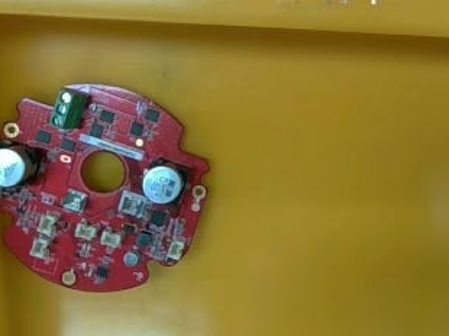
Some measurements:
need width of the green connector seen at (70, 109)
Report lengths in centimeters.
around 1.1 cm

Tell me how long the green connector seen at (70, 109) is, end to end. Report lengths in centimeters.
around 1.6 cm

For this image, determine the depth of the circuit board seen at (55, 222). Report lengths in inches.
around 9.7 in

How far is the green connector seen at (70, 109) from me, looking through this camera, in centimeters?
around 23.3 cm

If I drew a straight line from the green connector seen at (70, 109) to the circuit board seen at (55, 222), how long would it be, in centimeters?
around 5.1 cm

